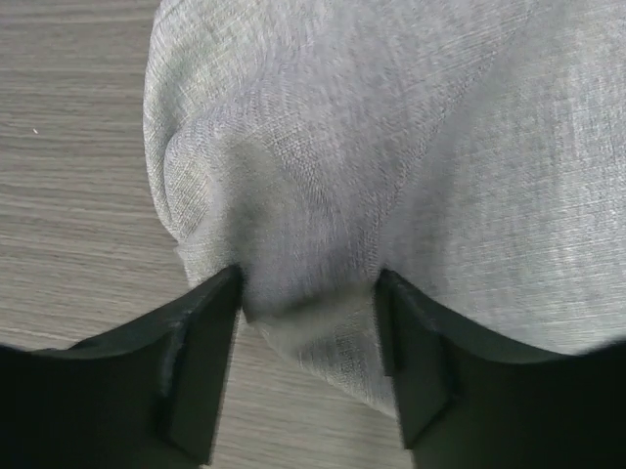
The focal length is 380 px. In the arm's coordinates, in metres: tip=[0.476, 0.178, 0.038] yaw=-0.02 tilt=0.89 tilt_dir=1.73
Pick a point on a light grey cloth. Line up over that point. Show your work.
Light grey cloth: pixel (335, 141)
Where the gripper would land: (307, 280)
Error right in the image ≈ 0.012 m
Error up in the image ≈ 0.052 m
Image right, in the arm's axes = (cos(yaw), sin(yaw)) = (cos(-0.02), sin(-0.02)) = (1.000, -0.020)
Image up, in the arm's axes = (-sin(yaw), cos(yaw)) = (0.020, 1.000)
Move = error right * image right + error up * image up = 0.012 * (1.000, -0.020) + 0.052 * (0.020, 1.000) = (0.013, 0.052) m
Goal = tip + move = (0.476, 0.178) + (0.013, 0.052) = (0.489, 0.230) m
Length of the move = sqrt(0.013^2 + 0.052^2) = 0.054 m
Lined up before moving (within 0.02 m)? 0.054 >= 0.02, so no
